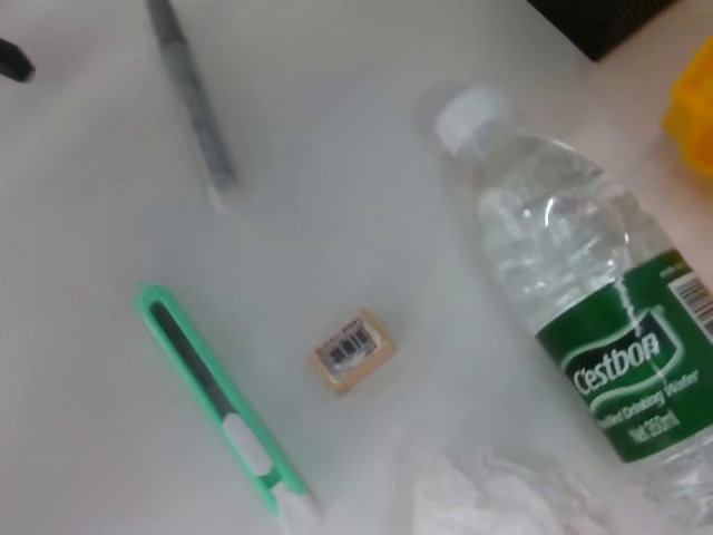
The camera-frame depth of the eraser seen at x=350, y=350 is 27 centimetres.
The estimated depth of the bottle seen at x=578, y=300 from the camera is 23 centimetres.
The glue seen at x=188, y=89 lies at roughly 32 centimetres from the camera.
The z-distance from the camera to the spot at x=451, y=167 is 30 centimetres.
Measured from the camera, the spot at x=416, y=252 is 29 centimetres away.
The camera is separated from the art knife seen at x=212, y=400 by 28 centimetres.
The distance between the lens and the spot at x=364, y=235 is 30 centimetres.
